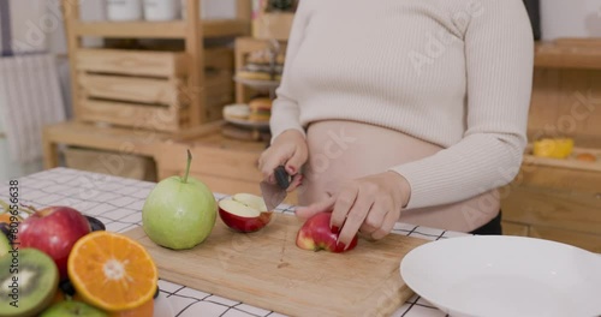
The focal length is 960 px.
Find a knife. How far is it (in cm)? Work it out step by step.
Location: (275, 189)
Endpoints: (267, 210), (284, 167)
Apparent size = sqrt((284 - 267)**2 + (210 - 167)**2) = 46 px
True size ~ 5.9 cm
Distance = focal length * true size / apparent size = 960 * 5.9 / 46 = 123.1 cm
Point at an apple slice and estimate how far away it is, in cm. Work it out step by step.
Location: (321, 235)
Endpoints: (301, 228), (355, 246)
Apparent size = sqrt((355 - 301)**2 + (246 - 228)**2) = 57 px
True size ~ 6.4 cm
Distance = focal length * true size / apparent size = 960 * 6.4 / 57 = 107.8 cm
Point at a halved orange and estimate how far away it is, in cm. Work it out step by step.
Location: (112, 271)
Endpoints: (71, 251), (154, 292)
Apparent size = sqrt((154 - 71)**2 + (292 - 251)**2) = 93 px
True size ~ 8.3 cm
Distance = focal length * true size / apparent size = 960 * 8.3 / 93 = 85.7 cm
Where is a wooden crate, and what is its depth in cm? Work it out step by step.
Location: (150, 87)
Endpoints: (78, 88), (233, 88)
Apparent size = 233 - 78 = 155 px
True size ~ 36.6 cm
Distance = focal length * true size / apparent size = 960 * 36.6 / 155 = 226.7 cm
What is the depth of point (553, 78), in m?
1.935
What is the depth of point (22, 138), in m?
2.401
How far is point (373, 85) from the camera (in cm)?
133.6
